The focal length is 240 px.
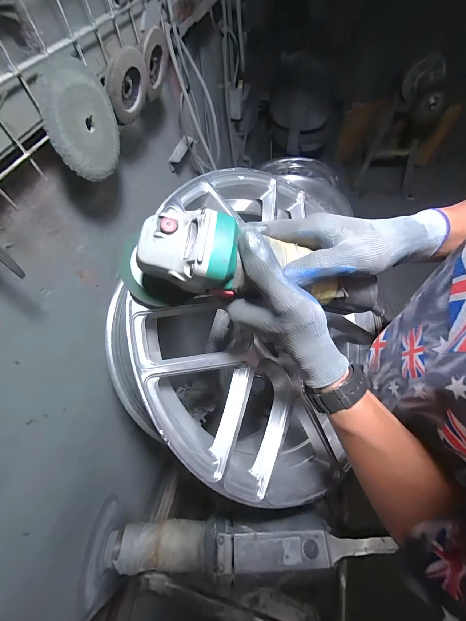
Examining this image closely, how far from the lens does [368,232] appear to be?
22.4 cm

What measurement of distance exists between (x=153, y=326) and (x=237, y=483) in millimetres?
227

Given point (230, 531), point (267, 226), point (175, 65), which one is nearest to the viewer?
point (267, 226)

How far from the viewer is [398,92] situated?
4.345 ft

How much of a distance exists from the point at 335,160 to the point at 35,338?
77.60 inches

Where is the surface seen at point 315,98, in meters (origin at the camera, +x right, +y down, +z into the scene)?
(0.445, -1.150, 1.313)

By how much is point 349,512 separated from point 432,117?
70.96 inches

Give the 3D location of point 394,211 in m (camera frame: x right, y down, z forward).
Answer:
(1.181, -0.724, 1.774)

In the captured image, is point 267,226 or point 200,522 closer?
point 267,226

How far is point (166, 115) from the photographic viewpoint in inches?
23.60

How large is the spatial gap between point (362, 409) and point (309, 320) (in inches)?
3.88

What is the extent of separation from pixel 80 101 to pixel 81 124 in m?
0.025

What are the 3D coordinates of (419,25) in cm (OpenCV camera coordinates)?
(79.3, -121.5, 103.2)

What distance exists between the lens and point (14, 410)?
35.8 cm

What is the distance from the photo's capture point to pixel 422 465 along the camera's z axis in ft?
0.721

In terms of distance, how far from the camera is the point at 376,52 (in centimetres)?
110.2

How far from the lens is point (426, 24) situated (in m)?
1.042

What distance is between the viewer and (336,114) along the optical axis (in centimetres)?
142.4

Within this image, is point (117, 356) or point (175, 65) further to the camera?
point (175, 65)

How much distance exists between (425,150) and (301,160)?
0.942 meters

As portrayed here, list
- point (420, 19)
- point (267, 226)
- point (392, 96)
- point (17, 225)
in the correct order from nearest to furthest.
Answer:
point (267, 226) → point (17, 225) → point (420, 19) → point (392, 96)

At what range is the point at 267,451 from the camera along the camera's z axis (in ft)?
1.126

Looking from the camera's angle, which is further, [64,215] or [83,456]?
[83,456]
